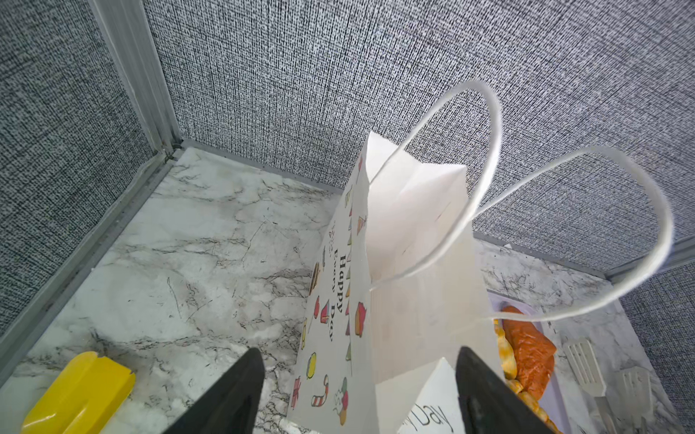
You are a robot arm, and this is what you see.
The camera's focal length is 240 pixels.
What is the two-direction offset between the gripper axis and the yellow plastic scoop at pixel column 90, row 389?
Move 0.285 meters to the left and 0.177 meters down.
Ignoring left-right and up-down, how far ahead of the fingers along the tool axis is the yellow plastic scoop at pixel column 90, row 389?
Roughly 0.099 meters.
